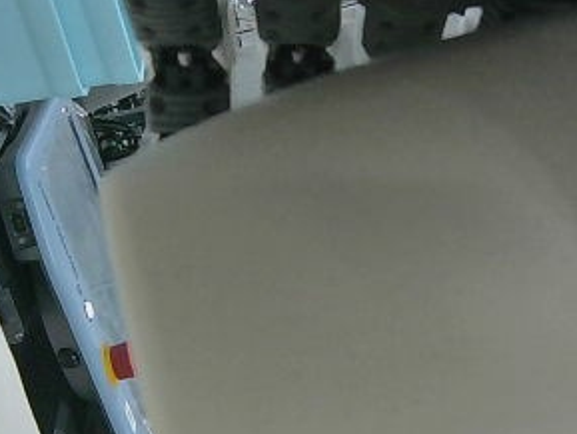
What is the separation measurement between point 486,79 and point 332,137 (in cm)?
2.0

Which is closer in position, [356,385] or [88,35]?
[356,385]

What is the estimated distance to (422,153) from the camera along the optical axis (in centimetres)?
11.2

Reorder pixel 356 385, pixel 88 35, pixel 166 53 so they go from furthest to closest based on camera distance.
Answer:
1. pixel 88 35
2. pixel 166 53
3. pixel 356 385

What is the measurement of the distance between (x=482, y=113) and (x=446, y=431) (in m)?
0.040

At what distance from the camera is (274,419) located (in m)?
0.120

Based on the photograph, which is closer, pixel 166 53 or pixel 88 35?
pixel 166 53

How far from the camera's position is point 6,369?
53.5cm

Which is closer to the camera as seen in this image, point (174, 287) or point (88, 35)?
point (174, 287)

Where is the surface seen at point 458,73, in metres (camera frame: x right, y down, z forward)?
(0.021, -0.018, 0.113)

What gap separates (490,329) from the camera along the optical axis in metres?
0.111

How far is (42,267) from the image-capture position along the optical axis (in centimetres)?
64.5

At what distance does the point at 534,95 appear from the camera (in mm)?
109

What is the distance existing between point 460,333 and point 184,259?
3.6 cm

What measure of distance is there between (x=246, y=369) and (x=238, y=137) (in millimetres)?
30

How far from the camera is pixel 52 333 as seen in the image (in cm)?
67.2

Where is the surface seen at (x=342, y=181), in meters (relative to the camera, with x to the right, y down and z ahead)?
(0.007, -0.004, 0.114)

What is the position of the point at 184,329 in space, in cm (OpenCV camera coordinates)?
(-1.3, 1.5, 12.0)

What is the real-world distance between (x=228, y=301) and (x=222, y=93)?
0.054 metres

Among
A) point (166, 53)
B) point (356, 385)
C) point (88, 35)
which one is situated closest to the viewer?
point (356, 385)

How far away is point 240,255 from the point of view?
11.7 centimetres

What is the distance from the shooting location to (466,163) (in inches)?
4.34
